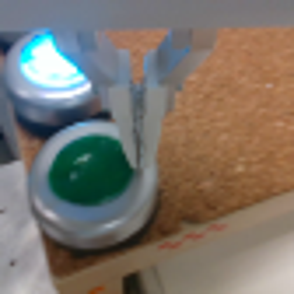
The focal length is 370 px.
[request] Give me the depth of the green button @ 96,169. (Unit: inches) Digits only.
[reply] 7.0
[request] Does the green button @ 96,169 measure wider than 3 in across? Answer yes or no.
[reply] no
